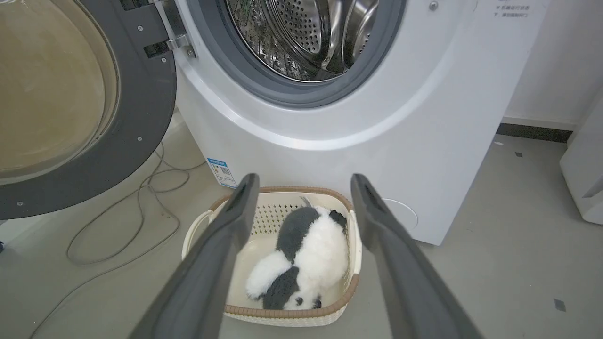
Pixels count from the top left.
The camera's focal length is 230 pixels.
Prompt: is the point at x=449, y=189 more distant from the lens than the point at x=169, y=171
Return a boolean.
Response: false

Prompt: depth from camera for the point at x=501, y=136
Use cm. Roughly is fine. Number only.
Response: 75

Prompt: Can you tell how far the point at x=427, y=136 is from the camera (cm)? Roughly is fine. Number only.
Response: 33

Prompt: So how far is the point at x=449, y=189 from the point at x=258, y=156 (cm)? Roughly is fine. Number only.
Response: 38

Prompt: I need to know: is the point at x=271, y=268 over 60 centimetres from the camera? Return a boolean.
Response: false

Prompt: camera to the point at x=386, y=145 distance pls
Use cm. Roughly is fine. Number only.
Response: 37

Prompt: Guess how far the point at x=258, y=156 is from the lens. Use cm. Roughly is fine. Number only.
Response: 53

